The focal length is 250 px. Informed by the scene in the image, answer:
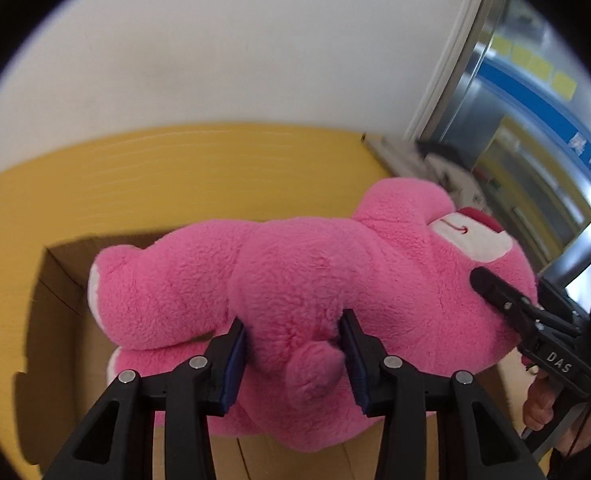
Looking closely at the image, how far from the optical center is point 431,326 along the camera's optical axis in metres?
0.12

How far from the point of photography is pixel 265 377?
0.10 meters

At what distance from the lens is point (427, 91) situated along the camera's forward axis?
1.982ft

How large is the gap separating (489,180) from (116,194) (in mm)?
933

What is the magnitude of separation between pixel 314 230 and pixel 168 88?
507 mm

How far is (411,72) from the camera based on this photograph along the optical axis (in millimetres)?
542

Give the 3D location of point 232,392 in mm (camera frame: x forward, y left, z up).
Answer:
(70, 21, -51)

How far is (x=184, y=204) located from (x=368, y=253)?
1.014 ft

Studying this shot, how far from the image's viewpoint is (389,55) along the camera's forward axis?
48.8 cm

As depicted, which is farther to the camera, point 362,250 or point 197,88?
point 197,88

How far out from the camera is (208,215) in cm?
34.3

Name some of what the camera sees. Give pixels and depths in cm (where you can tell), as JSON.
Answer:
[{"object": "big pink plush bear", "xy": [294, 288], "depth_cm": 9.8}, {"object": "open cardboard box", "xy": [57, 292]}]

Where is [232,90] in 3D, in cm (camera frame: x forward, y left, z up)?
(46.6, 13.9, 33.1)

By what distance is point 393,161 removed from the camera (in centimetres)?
53.3

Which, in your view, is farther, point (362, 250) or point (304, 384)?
point (362, 250)

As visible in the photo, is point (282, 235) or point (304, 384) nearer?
point (304, 384)

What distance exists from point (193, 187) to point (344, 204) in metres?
0.26

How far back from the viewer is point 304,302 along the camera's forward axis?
0.319 feet
